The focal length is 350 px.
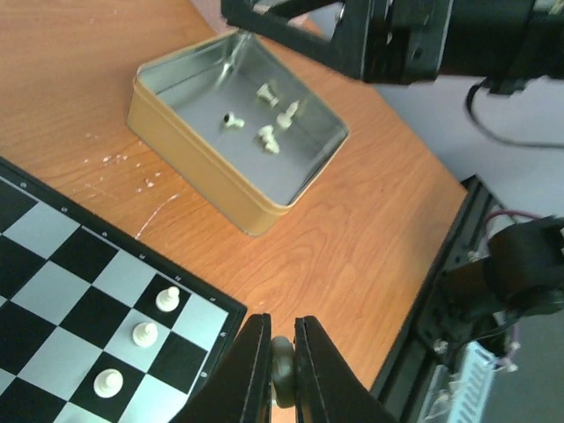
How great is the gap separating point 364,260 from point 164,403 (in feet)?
0.849

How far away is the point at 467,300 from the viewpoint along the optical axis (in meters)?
0.399

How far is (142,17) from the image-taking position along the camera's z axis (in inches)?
16.11

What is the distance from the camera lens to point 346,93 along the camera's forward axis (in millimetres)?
563

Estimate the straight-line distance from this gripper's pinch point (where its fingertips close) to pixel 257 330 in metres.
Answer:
0.018

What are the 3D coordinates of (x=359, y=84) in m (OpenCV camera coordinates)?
(0.142, -0.225, 0.603)

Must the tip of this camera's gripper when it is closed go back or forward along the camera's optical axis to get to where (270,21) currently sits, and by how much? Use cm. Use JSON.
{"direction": "forward", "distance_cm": 6.0}

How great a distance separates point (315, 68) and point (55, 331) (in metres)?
0.499

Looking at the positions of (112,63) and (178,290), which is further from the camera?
(112,63)

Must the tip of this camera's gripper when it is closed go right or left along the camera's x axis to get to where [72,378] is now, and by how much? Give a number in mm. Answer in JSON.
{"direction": "left", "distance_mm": 125}

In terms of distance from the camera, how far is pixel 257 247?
1.105 feet

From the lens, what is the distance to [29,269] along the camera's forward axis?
0.723ft

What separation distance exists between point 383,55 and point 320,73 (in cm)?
42.3

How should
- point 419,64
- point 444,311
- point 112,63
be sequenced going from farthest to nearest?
point 444,311 > point 112,63 > point 419,64

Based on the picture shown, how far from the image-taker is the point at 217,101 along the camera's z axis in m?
0.399

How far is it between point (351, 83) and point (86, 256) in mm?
502

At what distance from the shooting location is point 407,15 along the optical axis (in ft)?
0.443

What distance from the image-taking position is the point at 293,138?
434mm

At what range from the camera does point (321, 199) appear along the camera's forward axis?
41.3 centimetres

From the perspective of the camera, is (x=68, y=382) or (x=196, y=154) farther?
(x=196, y=154)

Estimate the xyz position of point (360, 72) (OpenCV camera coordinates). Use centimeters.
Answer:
(3.3, -5.7, 14.0)

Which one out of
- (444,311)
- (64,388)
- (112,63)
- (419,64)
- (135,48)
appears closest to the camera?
(419,64)

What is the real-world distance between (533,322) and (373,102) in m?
0.422

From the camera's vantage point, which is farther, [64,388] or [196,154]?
[196,154]

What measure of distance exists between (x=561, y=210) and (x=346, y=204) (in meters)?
0.448

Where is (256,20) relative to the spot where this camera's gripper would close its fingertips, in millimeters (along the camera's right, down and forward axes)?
(-12, -124, 64)

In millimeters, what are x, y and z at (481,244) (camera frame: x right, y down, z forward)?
(319, 50, 539)
